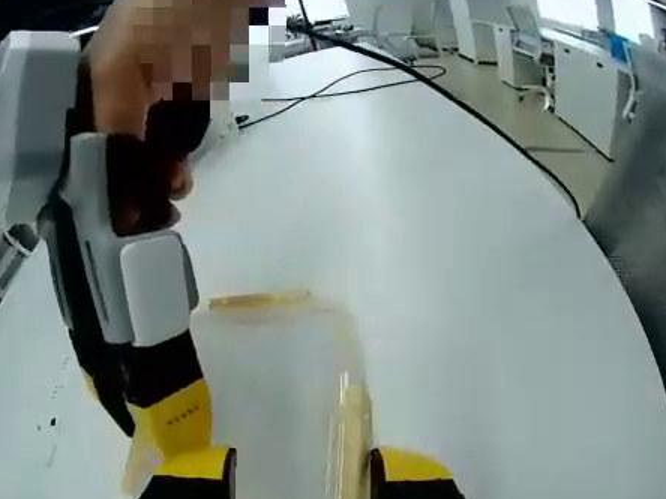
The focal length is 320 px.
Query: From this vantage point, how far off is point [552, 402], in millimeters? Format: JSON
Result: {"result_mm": 151}
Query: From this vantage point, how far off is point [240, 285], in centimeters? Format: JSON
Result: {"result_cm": 28.8}
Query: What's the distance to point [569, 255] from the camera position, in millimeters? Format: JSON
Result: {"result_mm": 231}
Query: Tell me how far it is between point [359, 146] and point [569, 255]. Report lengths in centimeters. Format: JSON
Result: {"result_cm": 31.5}
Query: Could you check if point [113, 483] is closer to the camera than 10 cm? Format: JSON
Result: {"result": false}
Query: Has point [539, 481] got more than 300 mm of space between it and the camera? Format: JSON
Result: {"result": false}
